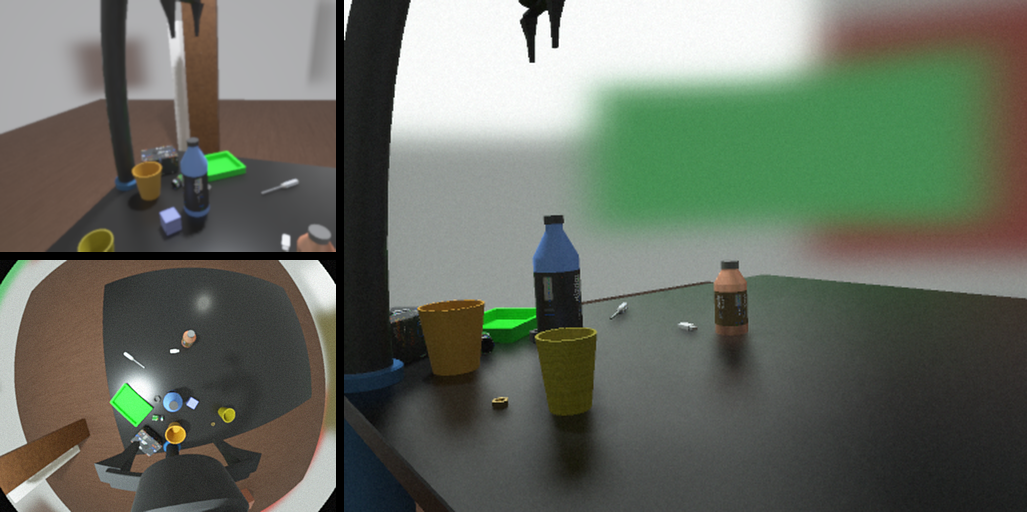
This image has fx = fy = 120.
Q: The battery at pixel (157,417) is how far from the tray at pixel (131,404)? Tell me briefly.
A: Best guess: 15.1 cm.
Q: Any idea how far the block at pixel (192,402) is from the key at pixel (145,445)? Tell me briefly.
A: Just about 30.2 cm.
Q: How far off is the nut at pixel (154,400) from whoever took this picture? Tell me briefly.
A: Estimated at 57.3 cm.
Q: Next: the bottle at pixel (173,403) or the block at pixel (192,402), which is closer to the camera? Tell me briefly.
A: The bottle, it seems.
